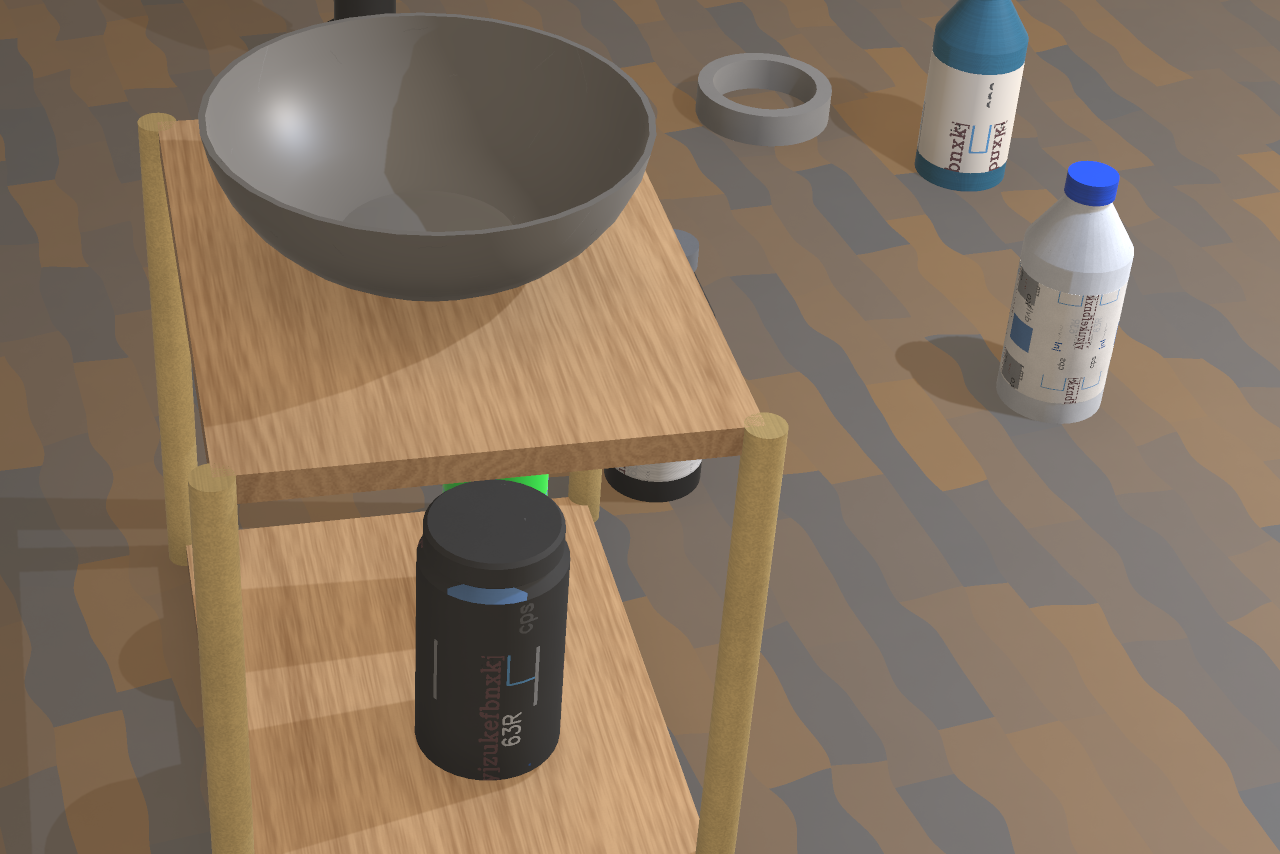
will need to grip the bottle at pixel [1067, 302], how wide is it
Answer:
~0.06 meters.
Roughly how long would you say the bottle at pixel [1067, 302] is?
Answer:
~0.16 meters.
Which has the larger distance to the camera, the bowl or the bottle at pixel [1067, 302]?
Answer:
The bottle.
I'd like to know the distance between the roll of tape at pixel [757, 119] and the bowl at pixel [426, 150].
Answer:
~0.62 meters.
